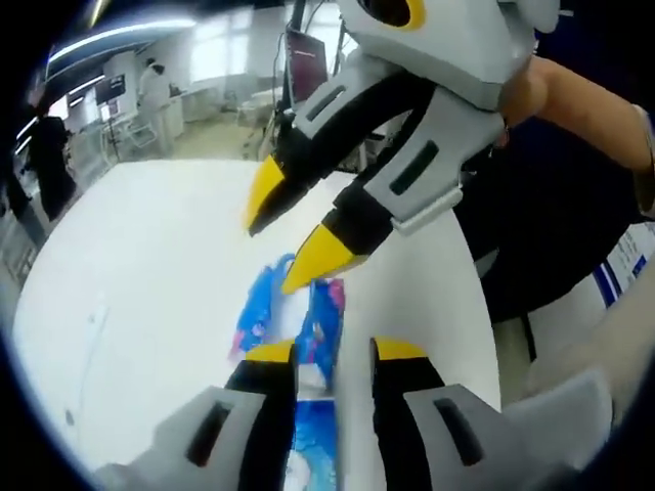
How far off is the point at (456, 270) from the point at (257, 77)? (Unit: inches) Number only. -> 175.5
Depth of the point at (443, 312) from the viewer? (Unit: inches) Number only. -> 10.1
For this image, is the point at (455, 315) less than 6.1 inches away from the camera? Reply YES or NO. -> NO
